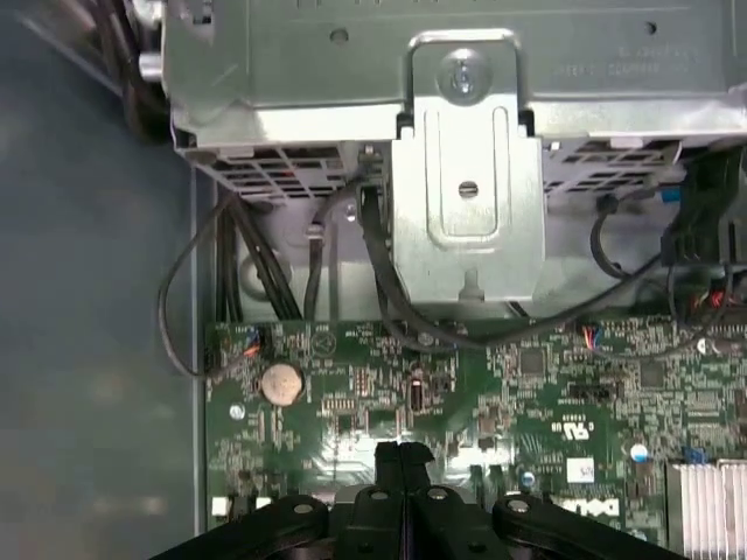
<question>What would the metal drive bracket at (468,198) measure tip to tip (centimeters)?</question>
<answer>8.8 cm</answer>
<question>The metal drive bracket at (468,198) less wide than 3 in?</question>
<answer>Yes</answer>
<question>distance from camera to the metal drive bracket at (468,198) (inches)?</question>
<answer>5.8 in</answer>
